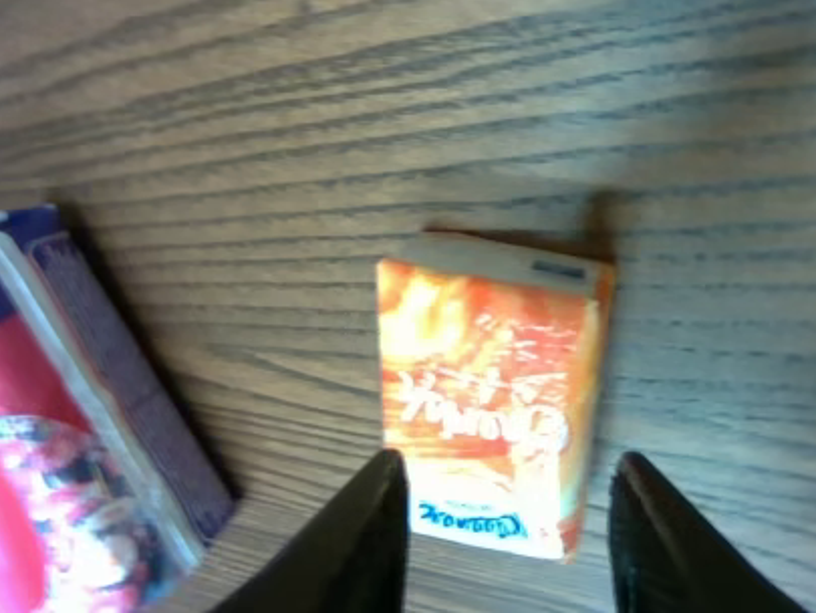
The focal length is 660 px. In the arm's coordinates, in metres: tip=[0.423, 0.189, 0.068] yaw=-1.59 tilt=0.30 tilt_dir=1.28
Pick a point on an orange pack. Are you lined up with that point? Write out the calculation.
Orange pack: pixel (492, 307)
Going straight down, the gripper lands at: (559, 367)
Gap right in the picture: about -0.013 m
Gap up in the picture: about 0.011 m
Picture right, in the arm's axes = (cos(yaw), sin(yaw)) = (cos(-1.59), sin(-1.59)) = (-0.019, -1.000)
Picture up, in the arm's axes = (-sin(yaw), cos(yaw)) = (1.000, -0.019)
Move = gap right * picture right + gap up * picture up = -0.013 * (-0.019, -1.000) + 0.011 * (1.000, -0.019) = (0.011, 0.013) m
New position = tip + move = (0.423, 0.189) + (0.011, 0.013) = (0.434, 0.202) m
Distance to move = sqrt(0.011^2 + 0.013^2) = 0.017 m
Lined up (within 0.02 m)? 0.017 < 0.02, so yes
